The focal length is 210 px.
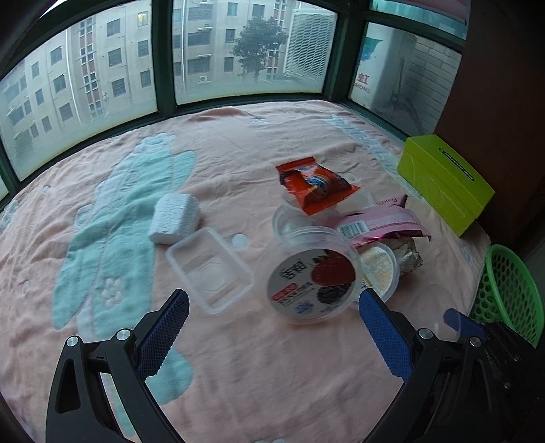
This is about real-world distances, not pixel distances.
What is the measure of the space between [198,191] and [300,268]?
20.0 centimetres

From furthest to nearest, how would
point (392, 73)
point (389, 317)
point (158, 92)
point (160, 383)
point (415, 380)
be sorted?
1. point (392, 73)
2. point (158, 92)
3. point (160, 383)
4. point (389, 317)
5. point (415, 380)

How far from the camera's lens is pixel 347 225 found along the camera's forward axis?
0.700ft

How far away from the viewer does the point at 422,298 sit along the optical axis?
206mm

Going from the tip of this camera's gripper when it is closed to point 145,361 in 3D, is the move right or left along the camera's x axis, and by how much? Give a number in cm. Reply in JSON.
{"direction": "left", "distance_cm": 4.8}

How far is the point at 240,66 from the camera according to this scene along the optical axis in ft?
1.597

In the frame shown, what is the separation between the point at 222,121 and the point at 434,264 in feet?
1.725

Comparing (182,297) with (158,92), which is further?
(158,92)

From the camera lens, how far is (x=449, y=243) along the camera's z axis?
269 mm

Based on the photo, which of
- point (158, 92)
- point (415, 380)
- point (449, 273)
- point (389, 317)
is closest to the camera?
point (415, 380)

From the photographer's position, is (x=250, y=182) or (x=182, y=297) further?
(x=250, y=182)

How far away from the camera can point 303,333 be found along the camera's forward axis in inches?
7.11

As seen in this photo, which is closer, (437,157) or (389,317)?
(389,317)

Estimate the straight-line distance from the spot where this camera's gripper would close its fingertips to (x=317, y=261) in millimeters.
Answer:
41

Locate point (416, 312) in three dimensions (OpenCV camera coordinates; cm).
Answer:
(17.4, 9.7, 19.5)

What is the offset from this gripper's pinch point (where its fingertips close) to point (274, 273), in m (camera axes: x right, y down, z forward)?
(0.002, -0.004, 0.022)

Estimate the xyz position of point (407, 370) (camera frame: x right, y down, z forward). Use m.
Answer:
(0.051, 0.052, 0.053)

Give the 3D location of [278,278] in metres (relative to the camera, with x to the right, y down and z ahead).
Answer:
(0.005, 0.035, 0.155)

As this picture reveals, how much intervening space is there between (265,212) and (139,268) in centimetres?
17.4

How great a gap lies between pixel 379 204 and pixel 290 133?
0.290m

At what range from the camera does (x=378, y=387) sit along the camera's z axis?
0.143m

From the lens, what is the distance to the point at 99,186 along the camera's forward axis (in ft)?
0.935

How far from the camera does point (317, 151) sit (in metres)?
0.384

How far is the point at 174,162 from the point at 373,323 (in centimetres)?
37.7

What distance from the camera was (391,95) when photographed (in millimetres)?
762

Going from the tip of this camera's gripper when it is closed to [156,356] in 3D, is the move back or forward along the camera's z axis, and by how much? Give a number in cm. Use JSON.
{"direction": "back", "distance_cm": 6.4}
